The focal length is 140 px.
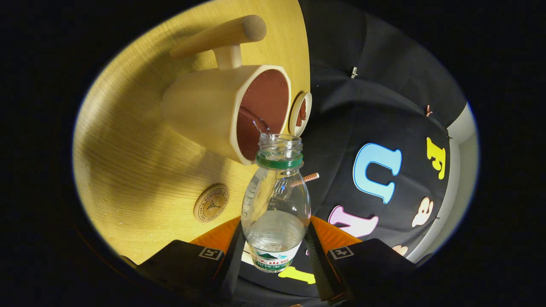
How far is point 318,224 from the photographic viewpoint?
0.360 ft

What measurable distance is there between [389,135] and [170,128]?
950 millimetres

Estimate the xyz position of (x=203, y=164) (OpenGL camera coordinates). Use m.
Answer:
(-0.111, -0.009, -0.192)

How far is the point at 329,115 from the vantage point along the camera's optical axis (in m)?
0.749

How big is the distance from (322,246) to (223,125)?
0.107 meters

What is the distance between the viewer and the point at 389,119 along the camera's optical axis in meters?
0.650

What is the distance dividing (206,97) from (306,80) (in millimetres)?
620

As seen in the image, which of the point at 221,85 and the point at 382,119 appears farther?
the point at 382,119

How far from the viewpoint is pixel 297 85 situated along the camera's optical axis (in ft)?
1.474

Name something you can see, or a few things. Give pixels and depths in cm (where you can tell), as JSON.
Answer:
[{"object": "wooden table", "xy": [128, 170]}, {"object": "bottle", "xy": [275, 209], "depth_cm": 9.1}, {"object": "flat round coaster", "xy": [211, 203], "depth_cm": 22.1}, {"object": "small dish", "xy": [300, 114]}, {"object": "cup", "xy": [222, 111], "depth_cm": 6.3}]

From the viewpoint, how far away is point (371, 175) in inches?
23.24

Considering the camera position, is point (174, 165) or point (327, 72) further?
point (327, 72)

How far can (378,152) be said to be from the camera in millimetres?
613

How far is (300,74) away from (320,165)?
48.7cm

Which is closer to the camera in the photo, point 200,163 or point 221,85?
point 221,85

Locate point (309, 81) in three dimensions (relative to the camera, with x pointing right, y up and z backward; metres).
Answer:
(0.162, 0.441, -0.577)

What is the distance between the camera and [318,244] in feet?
0.257

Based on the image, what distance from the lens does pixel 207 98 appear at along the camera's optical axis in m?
0.065
